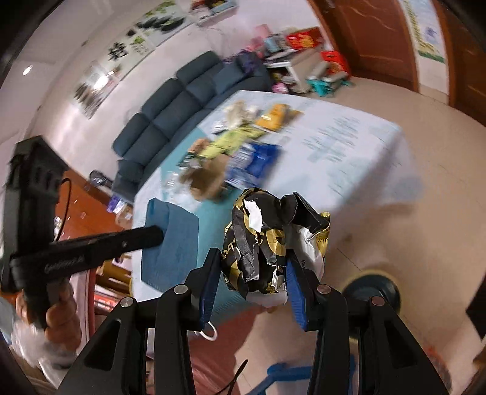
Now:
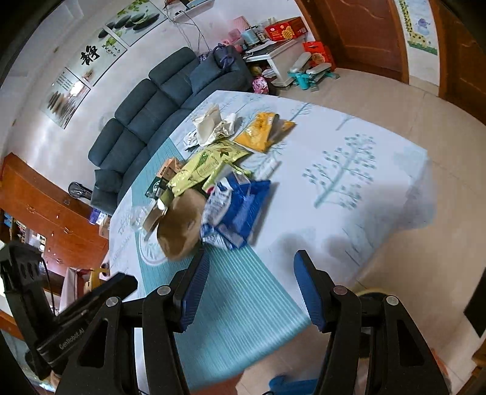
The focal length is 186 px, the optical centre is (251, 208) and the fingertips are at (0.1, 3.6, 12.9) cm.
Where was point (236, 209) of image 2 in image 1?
[253, 162]
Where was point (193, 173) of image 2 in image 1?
[223, 144]
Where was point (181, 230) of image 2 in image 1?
[209, 185]
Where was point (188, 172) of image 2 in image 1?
[217, 144]
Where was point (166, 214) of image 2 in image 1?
[199, 171]
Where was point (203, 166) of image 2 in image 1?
[230, 140]
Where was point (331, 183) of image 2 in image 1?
[324, 148]
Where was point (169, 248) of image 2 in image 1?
[199, 192]
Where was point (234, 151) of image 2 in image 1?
[254, 131]
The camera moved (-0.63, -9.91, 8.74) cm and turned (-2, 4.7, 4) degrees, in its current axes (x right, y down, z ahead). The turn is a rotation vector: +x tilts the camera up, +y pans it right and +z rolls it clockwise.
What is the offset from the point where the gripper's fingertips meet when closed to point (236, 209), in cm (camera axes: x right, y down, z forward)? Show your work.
Match in image 1: (253, 162)
Lens distortion: small
Without the rotation = (253, 162) rotated by (2, -4.7, -4) degrees = (234, 155)
Shift in y = 155 − 209 = -54 px
Pixels from centre = 155 − 208 = -53 px
Depth = (focal length × move down − pixels from centre × move ahead) ÷ shift = (186 × (-9.91) − (-53) × 8.74) ÷ (-54) = (-1843.26 − (-463.22)) ÷ (-54) = -1380.04 ÷ (-54) = 25.6 cm
Right of the camera = (x − centre x) × depth ÷ focal length = (236 − 251) × 25.6 ÷ 186 = -2.1 cm
Down from the camera = (y − centre y) × depth ÷ focal length = (209 − 208) × 25.6 ÷ 186 = 0.1 cm
From the fingertips = (right, down, depth) − fingertips = (-2.1, 0.1, 25.6) − (0.1, 3.6, 12.9) = (-2.2, -3.5, 12.7) cm
Would the fingertips close on that exact spot? no
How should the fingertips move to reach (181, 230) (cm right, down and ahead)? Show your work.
Match in image 1: (209, 185)
Lens distortion: small
Without the rotation = (209, 185) rotated by (2, -4.7, -4) degrees = (191, 181)
Shift in y = 181 − 230 = -49 px
Pixels from centre = 181 − 208 = -27 px
Depth = (focal length × move down − pixels from centre × move ahead) ÷ shift = (186 × (-9.91) − (-27) × 8.74) ÷ (-49) = (-1843.26 − (-235.98)) ÷ (-49) = -1607.28 ÷ (-49) = 32.8 cm
Right of the camera ≈ -12.9 cm
Down from the camera ≈ 4.1 cm
From the fingertips = (right, down, depth) − fingertips = (-12.9, 4.1, 32.8) − (0.1, 3.6, 12.9) = (-13.0, 0.5, 19.9) cm
Would the fingertips close on that exact spot? no
